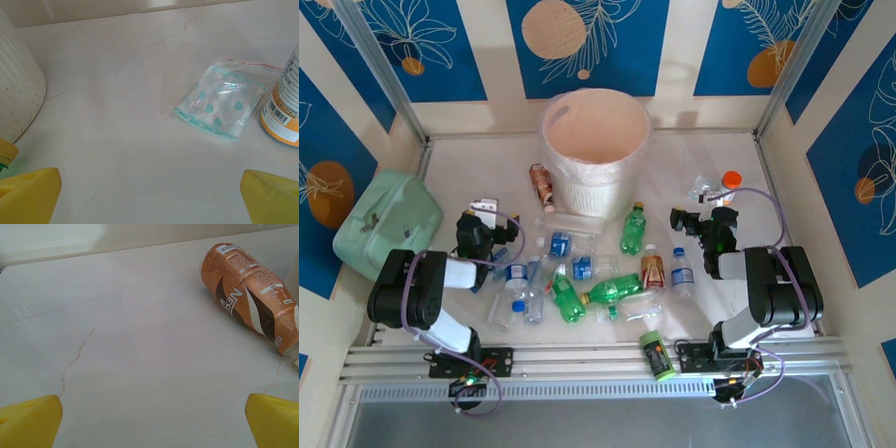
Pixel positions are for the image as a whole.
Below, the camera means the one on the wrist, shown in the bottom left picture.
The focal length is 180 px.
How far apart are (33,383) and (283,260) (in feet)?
1.276

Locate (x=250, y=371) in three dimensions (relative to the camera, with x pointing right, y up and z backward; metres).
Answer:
(0.094, -0.034, -0.170)

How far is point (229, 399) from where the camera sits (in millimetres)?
155

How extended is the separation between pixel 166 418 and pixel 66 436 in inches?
3.24

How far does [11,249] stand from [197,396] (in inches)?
18.56

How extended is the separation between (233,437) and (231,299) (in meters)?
0.128

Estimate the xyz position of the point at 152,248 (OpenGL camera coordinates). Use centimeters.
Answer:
(0.7, 17.9, -37.6)

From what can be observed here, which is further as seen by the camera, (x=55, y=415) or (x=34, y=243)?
(x=34, y=243)

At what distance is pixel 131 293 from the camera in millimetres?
273

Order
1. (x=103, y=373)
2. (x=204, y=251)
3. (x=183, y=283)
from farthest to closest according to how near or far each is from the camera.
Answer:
(x=204, y=251) > (x=183, y=283) > (x=103, y=373)

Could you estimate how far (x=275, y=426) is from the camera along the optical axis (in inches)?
2.86

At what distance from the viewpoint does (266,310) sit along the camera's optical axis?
0.168m

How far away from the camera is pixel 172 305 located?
24.6 cm

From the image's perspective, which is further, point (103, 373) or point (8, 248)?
point (8, 248)

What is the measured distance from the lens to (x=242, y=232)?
1.318 ft

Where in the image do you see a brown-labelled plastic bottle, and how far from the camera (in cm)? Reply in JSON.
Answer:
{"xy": [252, 289], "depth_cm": 17.5}

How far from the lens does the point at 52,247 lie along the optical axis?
39.2 cm

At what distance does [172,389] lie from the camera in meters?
0.166
